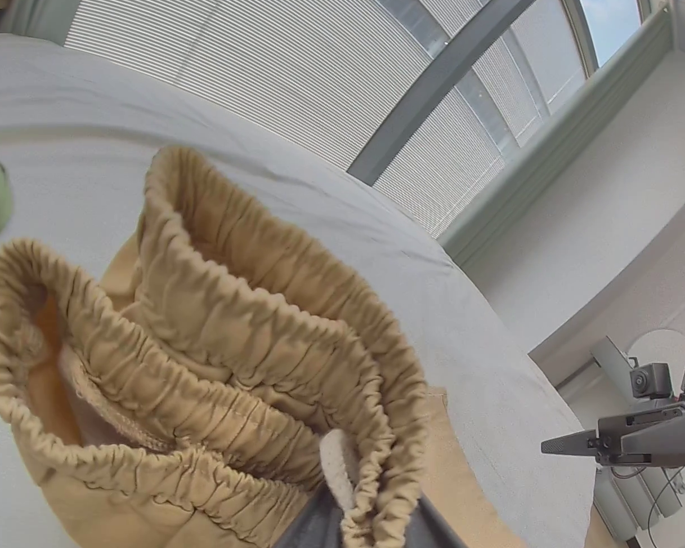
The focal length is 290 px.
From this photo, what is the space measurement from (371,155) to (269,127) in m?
0.494

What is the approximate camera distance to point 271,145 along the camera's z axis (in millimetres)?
812

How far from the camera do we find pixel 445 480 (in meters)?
0.234

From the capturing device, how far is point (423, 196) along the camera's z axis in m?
1.634

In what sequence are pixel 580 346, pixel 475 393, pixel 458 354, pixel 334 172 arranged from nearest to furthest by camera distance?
pixel 475 393, pixel 458 354, pixel 334 172, pixel 580 346

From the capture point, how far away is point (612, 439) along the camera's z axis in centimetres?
17.6

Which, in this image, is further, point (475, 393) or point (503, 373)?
point (503, 373)

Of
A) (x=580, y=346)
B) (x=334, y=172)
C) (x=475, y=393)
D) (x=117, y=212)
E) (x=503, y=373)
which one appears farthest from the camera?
(x=580, y=346)

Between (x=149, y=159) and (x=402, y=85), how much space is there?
1.263 meters

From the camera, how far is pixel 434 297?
656 millimetres

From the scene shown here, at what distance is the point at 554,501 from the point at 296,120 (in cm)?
146.4

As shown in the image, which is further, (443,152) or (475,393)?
(443,152)

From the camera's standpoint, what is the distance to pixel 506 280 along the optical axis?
71.70 inches

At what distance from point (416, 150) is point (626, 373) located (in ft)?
6.618

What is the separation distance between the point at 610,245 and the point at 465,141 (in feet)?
3.655

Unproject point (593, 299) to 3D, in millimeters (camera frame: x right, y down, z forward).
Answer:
(1557, 98, 1441)

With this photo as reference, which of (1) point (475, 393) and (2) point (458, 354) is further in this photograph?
(2) point (458, 354)

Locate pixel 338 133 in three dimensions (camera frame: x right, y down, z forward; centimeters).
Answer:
(-2.3, -65.4, 132.3)

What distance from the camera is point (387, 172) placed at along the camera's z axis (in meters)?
1.460

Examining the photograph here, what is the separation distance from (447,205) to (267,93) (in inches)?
46.33

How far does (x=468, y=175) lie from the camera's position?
164.1 centimetres

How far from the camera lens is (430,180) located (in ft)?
5.199

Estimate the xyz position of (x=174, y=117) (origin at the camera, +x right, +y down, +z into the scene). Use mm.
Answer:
(-362, -348, 562)
